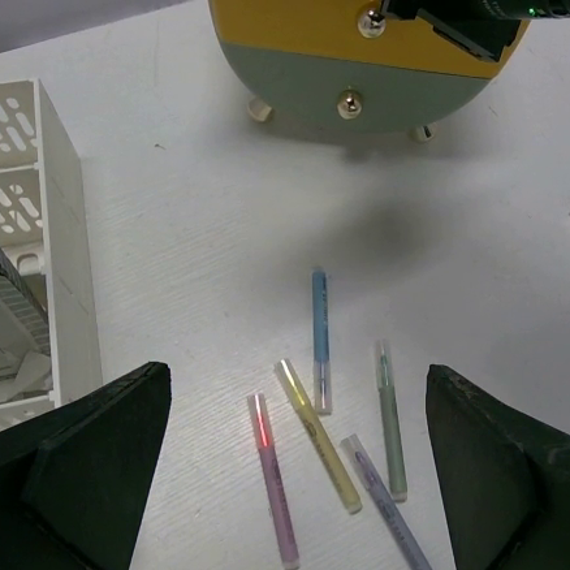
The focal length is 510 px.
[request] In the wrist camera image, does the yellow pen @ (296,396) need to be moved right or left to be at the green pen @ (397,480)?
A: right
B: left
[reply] A: right
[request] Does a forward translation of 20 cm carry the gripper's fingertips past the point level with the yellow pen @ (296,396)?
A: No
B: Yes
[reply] B: Yes
